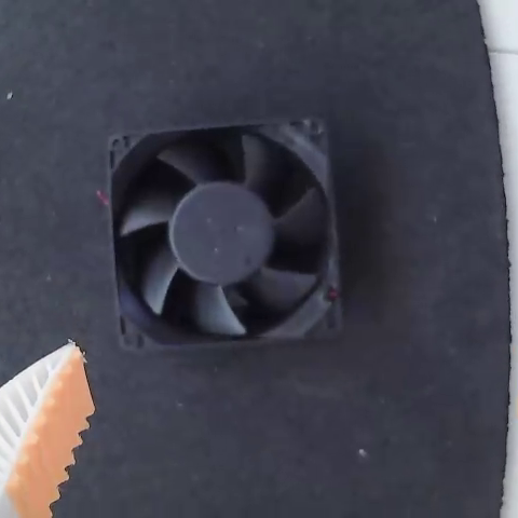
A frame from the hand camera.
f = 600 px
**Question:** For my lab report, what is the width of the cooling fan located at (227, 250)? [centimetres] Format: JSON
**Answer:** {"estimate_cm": 9.2}

